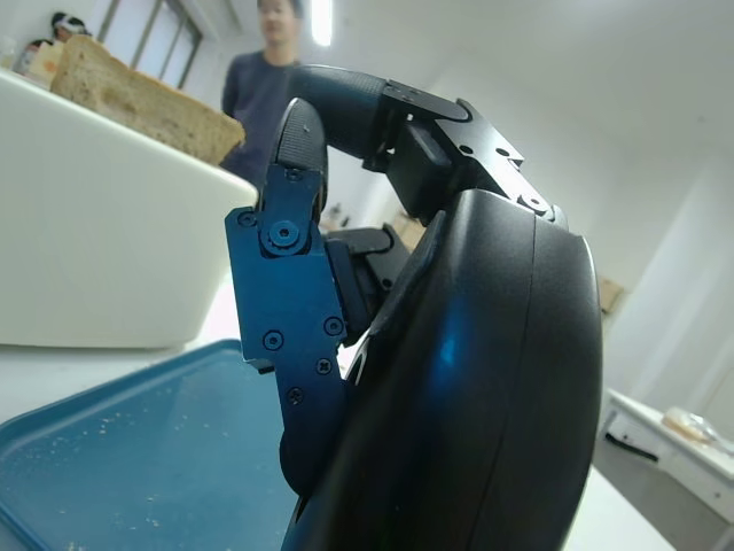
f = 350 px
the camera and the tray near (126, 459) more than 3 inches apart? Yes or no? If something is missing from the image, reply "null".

Yes

